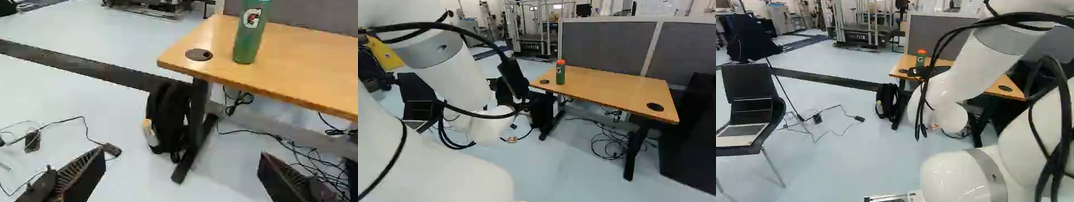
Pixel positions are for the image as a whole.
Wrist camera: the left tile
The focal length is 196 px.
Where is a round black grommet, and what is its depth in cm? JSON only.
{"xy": [198, 54], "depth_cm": 67.2}
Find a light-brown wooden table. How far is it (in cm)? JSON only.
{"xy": [322, 62], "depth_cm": 65.4}
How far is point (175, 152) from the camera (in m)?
1.23
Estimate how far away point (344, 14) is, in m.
0.84
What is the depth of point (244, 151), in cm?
126.7
